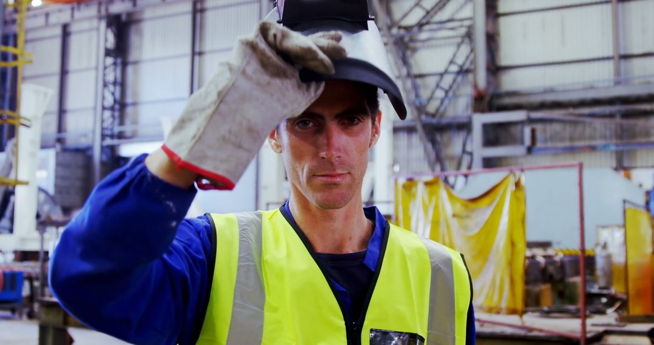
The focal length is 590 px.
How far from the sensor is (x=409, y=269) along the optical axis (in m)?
1.81

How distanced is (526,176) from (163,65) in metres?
12.3

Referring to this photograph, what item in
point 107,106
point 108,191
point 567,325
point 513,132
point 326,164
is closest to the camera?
point 108,191

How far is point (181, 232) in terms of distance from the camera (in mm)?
1544

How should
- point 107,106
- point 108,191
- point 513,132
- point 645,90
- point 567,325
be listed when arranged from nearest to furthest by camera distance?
1. point 108,191
2. point 567,325
3. point 645,90
4. point 513,132
5. point 107,106

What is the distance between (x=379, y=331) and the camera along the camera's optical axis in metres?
1.67

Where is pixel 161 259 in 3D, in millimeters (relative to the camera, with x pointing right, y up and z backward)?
(-379, -201, -1360)

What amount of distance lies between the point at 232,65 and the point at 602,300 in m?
9.46

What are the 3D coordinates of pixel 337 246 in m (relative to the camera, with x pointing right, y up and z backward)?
(0.03, -0.23, -1.82)

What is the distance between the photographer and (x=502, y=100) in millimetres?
15531

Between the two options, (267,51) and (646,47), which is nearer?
(267,51)

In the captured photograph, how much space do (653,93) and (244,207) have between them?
1030 centimetres

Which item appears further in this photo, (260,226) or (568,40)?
(568,40)

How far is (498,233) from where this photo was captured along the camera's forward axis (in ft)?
20.6

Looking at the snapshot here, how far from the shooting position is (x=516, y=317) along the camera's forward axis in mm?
8344

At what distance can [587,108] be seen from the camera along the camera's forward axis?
14508 mm

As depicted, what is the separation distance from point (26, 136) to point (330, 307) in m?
12.6

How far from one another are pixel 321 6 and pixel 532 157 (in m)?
14.6

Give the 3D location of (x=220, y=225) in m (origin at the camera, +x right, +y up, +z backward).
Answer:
(-0.30, -0.15, -1.66)

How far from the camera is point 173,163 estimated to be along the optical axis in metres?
1.04

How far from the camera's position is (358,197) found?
1878 mm

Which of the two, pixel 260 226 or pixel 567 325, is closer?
pixel 260 226

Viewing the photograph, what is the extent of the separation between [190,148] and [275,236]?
79 cm
